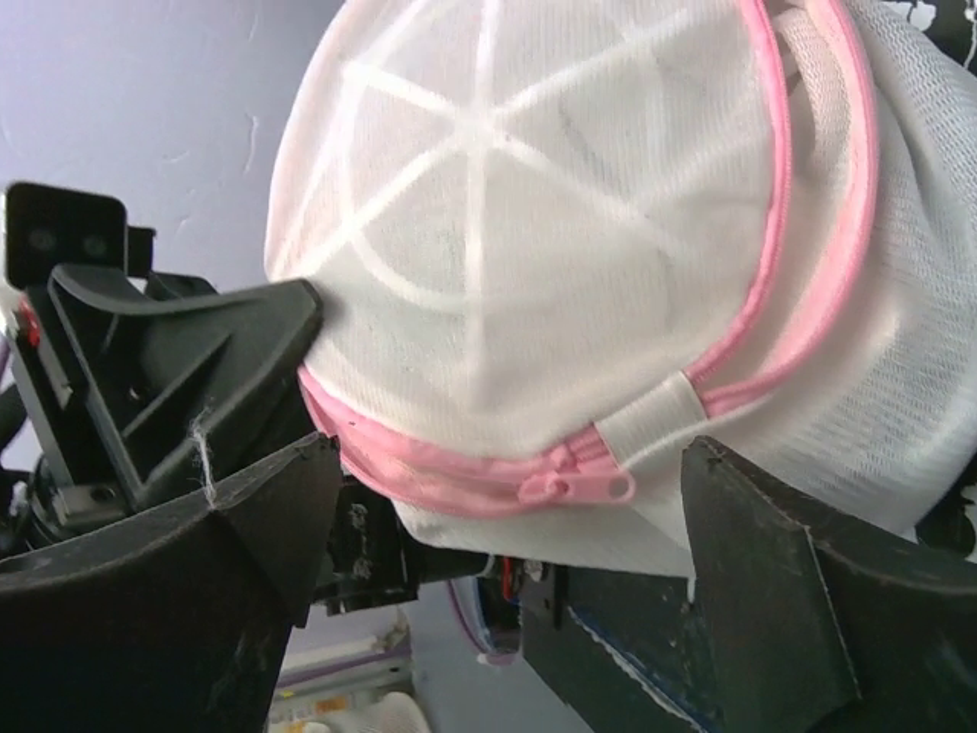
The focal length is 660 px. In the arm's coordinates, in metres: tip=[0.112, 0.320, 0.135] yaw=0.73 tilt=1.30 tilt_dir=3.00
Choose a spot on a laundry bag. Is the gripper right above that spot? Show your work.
Laundry bag: pixel (660, 217)
Where the gripper would land: (581, 445)
Error right in the image ≈ 0.012 m
Error up in the image ≈ 0.052 m
Image right, in the arm's axes = (cos(yaw), sin(yaw)) = (cos(0.73), sin(0.73)) = (0.745, 0.667)
Image up, in the arm's axes = (-sin(yaw), cos(yaw)) = (-0.667, 0.745)
Move = error right × image right + error up × image up = 0.012 × (0.745, 0.667) + 0.052 × (-0.667, 0.745) = (-0.026, 0.047) m
New position = tip + move = (0.112, 0.320) + (-0.026, 0.047) = (0.086, 0.367) m
Length of the move = √((-0.026)² + 0.047²) = 0.054 m
Lined up (within 0.02 m)? 0.054 ≥ 0.02, so no
